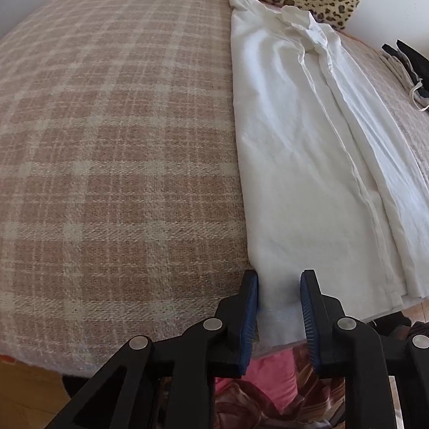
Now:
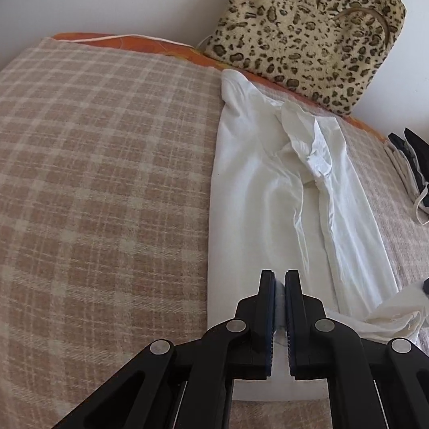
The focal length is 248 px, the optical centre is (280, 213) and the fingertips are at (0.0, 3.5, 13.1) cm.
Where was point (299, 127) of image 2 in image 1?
[299, 21]
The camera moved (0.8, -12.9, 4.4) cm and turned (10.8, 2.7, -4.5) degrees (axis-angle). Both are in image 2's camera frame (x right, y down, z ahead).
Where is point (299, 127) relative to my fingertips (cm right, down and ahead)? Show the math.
Match in image 1: (299, 21)
Lens distortion: too large to triangulate
Estimated depth ≈ 31.1 cm
Right of the camera ≈ 2.6 cm
Down from the camera ≈ -11.3 cm
From the fingertips = (right, down, depth) - fingertips = (2.6, -11.3, 31.1) - (0.0, 3.5, 13.1) = (2.6, -14.8, 18.0) cm
If I closed now, would that point be between the fingertips? no
